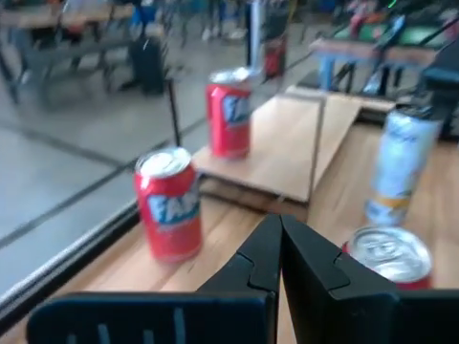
If I nudge the red can near (166,185) closer to the Coke can near (385,247), which way does it travel in the photo, right or left? -> right
Counting the Coke can near (385,247) and the red can near (166,185), how many lie further left in the image than the red can near (166,185): none or one? -> none
If y grows downward from the top of the photo, does the Coke can near (385,247) have a bigger y than the red can near (166,185)? -> yes
